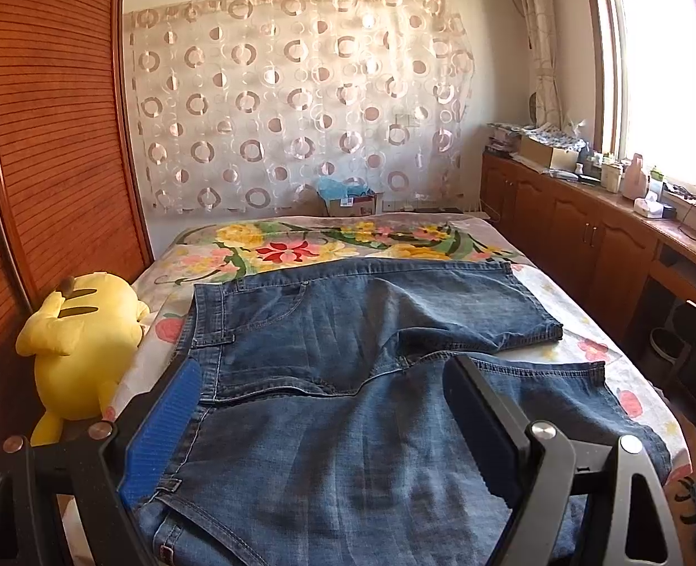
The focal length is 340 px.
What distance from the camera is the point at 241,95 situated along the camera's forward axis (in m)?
1.816

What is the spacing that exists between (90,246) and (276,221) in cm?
86.0

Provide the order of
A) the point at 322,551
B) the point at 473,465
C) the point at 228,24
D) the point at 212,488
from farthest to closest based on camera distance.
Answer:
the point at 228,24
the point at 473,465
the point at 212,488
the point at 322,551

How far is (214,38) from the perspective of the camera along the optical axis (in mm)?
1604

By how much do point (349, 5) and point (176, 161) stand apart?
151.6 centimetres

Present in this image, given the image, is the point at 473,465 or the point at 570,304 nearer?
the point at 473,465

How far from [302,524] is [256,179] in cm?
212.0

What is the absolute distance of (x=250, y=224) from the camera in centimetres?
148.4

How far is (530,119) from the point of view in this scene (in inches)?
78.77

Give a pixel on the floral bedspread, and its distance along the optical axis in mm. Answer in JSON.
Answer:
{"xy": [330, 245], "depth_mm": 1341}

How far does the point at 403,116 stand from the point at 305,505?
7.238 feet

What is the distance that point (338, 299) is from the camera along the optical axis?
500mm

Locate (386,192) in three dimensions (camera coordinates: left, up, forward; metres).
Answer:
(-0.261, 0.600, 2.222)

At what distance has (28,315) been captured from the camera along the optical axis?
53.8 centimetres

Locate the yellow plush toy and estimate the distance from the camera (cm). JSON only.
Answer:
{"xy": [78, 338], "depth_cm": 45.9}

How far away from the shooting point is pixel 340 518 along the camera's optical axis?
21.9 centimetres

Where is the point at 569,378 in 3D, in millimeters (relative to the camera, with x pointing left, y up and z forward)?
(-258, -112, 328)

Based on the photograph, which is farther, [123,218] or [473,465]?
[123,218]

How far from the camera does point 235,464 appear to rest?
24.2 cm

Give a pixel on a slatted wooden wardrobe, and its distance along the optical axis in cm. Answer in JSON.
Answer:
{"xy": [50, 119], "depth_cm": 57.6}
